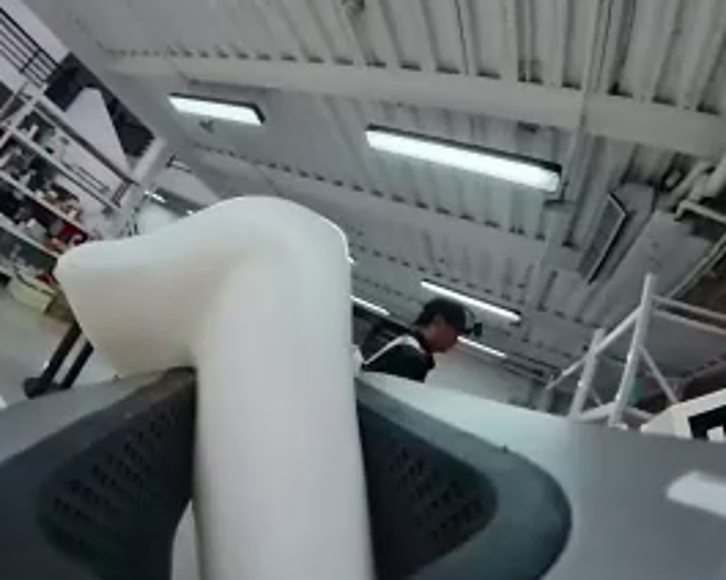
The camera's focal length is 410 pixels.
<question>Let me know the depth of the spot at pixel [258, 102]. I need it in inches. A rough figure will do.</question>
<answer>133 inches, roughly.</answer>
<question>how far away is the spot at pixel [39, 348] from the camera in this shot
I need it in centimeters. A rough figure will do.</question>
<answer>I'd estimate 258 centimeters.</answer>
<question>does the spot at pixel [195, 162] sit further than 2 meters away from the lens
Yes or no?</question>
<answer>Yes.</answer>
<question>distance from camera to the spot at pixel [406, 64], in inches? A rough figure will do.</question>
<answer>Looks like 89 inches.</answer>
